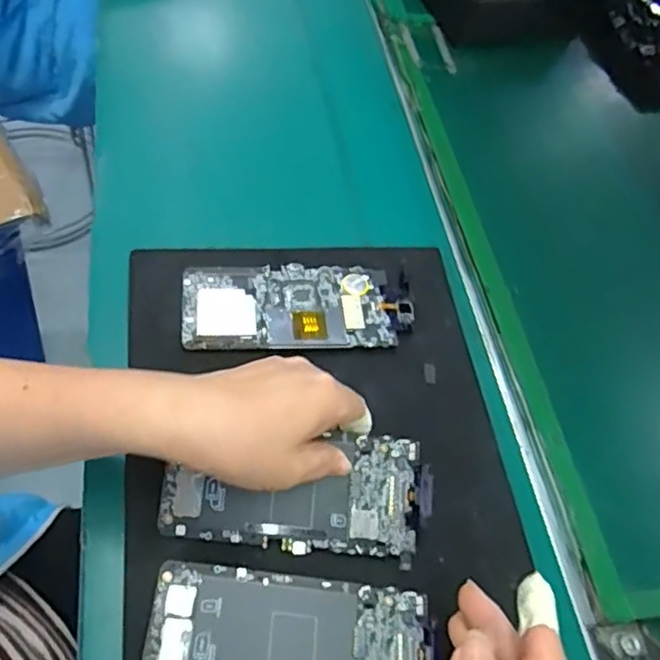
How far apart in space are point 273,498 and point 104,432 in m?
0.121

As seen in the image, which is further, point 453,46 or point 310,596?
point 453,46

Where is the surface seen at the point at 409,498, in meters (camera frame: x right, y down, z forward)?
(0.049, 0.105, 0.407)

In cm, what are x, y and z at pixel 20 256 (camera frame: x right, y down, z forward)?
(-39.4, -9.2, 78.6)

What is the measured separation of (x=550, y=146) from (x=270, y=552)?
616 millimetres

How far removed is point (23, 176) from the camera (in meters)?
0.697

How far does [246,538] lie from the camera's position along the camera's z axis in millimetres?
388

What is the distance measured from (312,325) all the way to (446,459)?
13.3 cm

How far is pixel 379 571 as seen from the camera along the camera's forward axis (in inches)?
15.42

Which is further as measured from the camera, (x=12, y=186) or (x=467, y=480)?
(x=12, y=186)

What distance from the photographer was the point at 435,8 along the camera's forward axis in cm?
72.8

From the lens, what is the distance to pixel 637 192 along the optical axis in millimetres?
840

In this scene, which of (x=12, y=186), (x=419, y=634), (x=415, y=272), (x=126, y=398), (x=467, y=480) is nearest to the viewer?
(x=126, y=398)

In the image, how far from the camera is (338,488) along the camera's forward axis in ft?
1.319

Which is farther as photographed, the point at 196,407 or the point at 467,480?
the point at 467,480

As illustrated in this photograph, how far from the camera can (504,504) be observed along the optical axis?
0.445m

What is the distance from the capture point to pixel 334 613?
1.226 feet

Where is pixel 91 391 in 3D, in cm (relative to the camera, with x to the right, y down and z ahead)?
(-12.6, 3.3, 32.8)

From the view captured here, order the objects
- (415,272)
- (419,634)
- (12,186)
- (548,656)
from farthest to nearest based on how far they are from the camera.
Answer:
(12,186) → (415,272) → (419,634) → (548,656)

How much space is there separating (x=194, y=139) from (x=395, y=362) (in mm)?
378

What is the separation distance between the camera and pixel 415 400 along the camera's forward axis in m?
0.466

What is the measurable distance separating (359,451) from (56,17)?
784mm

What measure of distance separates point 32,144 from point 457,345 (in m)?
1.339
